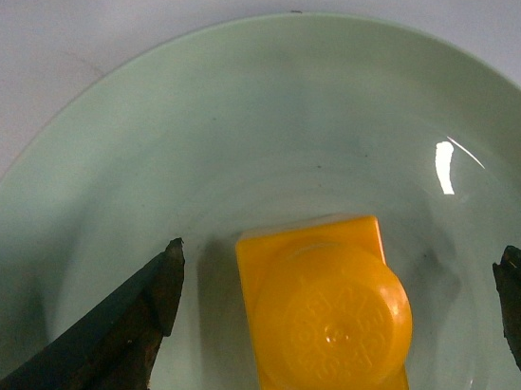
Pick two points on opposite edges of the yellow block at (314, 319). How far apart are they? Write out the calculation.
Actual span ≈ 3.4 cm
Edges: (249, 331), (409, 303)
Apparent span = sqrt((409 - 249)^2 + (331 - 303)^2) = 162 px
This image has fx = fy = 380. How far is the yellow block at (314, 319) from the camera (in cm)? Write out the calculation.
Depth = focal length * actual span / apparent span = 380 * 3.4 / 162 = 8.0 cm
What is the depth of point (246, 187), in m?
0.113
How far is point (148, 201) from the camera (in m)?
0.109
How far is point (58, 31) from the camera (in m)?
0.117
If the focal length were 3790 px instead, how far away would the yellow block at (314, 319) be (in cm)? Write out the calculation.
Depth = focal length * actual span / apparent span = 3790 * 3.4 / 162 = 79.5 cm
